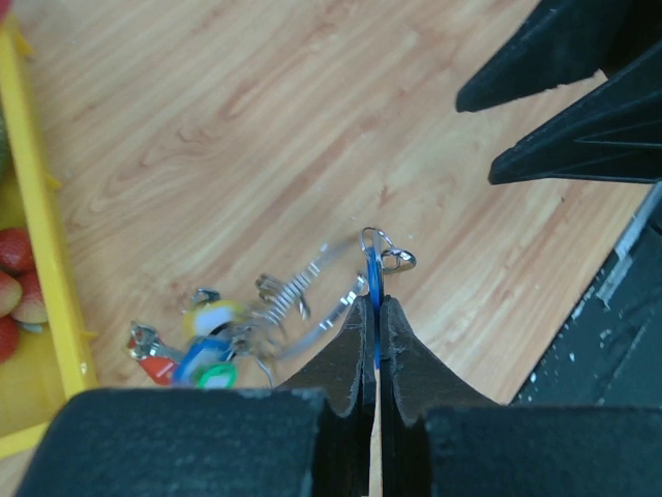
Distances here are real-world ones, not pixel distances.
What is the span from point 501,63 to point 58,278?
29.8 cm

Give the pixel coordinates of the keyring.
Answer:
[333,316]

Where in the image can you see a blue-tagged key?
[373,278]

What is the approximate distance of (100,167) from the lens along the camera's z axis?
15.66 inches

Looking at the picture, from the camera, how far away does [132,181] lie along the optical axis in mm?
397

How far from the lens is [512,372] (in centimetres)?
38.0

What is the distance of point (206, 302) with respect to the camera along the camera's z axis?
0.37 metres

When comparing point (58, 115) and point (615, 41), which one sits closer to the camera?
point (615, 41)

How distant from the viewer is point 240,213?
0.40 metres

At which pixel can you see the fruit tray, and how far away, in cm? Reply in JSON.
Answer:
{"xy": [38, 259], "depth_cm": 31.3}

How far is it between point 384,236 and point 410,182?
62mm

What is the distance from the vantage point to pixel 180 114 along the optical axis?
0.41 meters

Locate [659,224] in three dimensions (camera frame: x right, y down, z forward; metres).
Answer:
(0.334, -0.025, 0.418)

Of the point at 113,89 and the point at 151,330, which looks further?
the point at 113,89

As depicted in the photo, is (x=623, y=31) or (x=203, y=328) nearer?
(x=623, y=31)

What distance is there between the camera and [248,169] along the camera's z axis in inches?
16.04

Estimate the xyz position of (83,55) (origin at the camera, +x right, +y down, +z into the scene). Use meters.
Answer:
(-0.218, -0.171, 0.422)

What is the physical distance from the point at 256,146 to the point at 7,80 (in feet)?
0.58

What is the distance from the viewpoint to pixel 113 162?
400mm

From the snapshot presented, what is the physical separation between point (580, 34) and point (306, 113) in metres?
0.28
